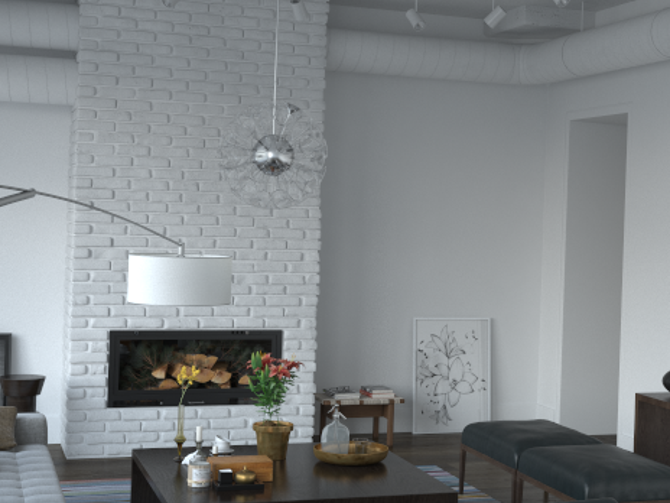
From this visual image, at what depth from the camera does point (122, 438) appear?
28.7ft

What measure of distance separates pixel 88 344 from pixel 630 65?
400 cm

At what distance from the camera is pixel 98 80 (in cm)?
860

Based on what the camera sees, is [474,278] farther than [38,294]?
Yes

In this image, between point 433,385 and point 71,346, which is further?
point 433,385

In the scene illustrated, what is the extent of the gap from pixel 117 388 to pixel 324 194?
2.10 meters

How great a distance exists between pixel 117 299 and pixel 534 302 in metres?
3.35

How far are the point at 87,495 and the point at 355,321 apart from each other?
2.83 metres

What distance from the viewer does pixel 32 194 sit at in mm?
4407

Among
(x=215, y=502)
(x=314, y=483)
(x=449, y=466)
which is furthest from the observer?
(x=449, y=466)

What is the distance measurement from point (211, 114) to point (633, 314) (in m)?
3.19

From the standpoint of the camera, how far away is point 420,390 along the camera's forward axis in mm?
9842

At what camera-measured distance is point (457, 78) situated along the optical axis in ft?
31.2

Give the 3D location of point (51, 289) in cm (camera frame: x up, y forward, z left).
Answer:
(-26, 917, 195)

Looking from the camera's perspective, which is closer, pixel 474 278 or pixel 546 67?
pixel 546 67

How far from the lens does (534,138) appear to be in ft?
33.1

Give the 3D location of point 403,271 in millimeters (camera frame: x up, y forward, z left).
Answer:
(-149, 9844, -528)

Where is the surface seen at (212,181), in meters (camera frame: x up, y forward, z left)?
(0.48, 8.85, 0.82)

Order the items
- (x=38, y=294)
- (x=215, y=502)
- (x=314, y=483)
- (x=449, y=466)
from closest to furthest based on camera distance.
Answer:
(x=215, y=502) → (x=314, y=483) → (x=449, y=466) → (x=38, y=294)

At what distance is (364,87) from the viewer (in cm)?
971

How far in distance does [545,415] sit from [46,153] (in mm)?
4226

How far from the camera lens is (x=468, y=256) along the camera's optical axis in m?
9.98

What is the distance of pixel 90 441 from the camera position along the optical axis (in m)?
8.69
